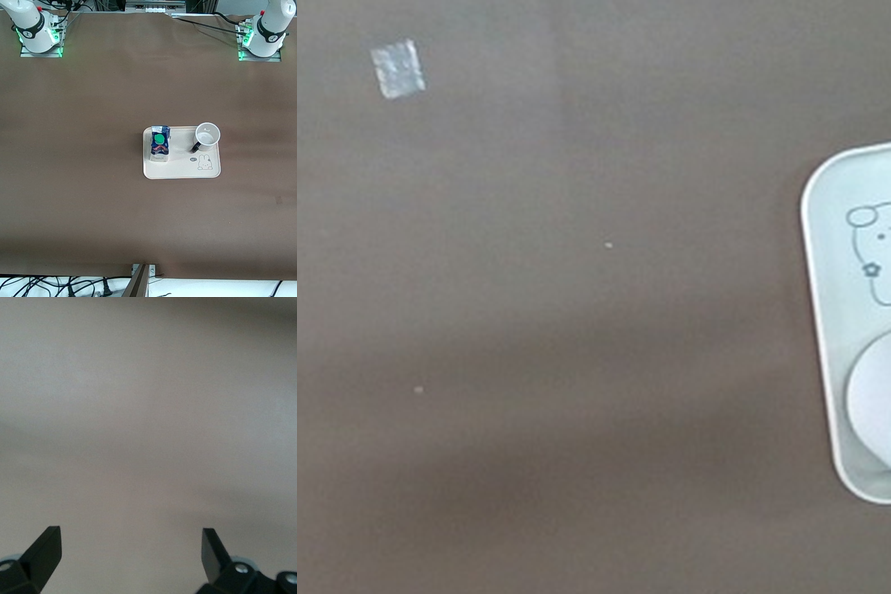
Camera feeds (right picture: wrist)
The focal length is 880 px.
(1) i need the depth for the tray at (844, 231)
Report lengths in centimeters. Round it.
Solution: 54 centimeters, roughly.
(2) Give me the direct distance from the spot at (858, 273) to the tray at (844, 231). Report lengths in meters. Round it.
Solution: roughly 0.03 meters
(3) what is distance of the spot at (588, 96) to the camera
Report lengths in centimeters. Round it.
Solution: It's roughly 52 centimeters from the lens.
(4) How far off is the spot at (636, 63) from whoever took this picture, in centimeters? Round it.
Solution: Around 52 centimeters.
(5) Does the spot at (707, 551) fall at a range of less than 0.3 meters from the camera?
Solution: no
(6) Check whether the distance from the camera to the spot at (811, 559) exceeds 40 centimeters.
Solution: yes
